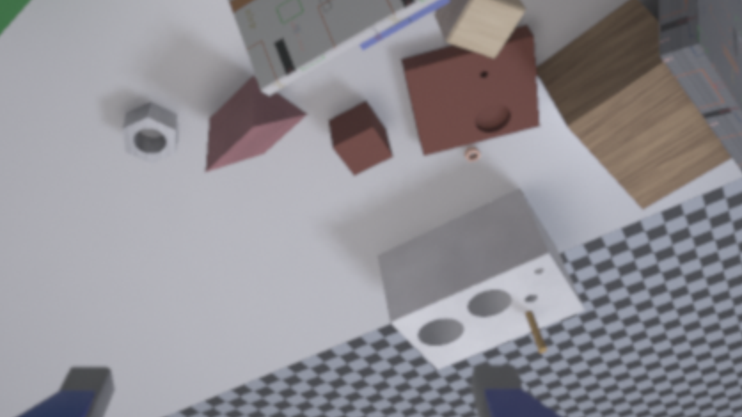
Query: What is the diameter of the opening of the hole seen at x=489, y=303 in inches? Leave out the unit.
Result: 1.3
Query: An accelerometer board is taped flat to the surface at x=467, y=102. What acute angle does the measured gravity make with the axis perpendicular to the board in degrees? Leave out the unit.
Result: 0
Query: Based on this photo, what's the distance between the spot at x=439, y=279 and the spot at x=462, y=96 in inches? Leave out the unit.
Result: 5.6
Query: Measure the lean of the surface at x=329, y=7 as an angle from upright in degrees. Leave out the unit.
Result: 32
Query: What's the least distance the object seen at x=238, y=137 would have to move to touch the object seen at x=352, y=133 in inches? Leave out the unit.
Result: 0.6
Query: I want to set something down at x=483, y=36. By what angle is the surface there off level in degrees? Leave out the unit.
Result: 0
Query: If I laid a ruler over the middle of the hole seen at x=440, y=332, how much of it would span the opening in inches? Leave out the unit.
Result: 1.4
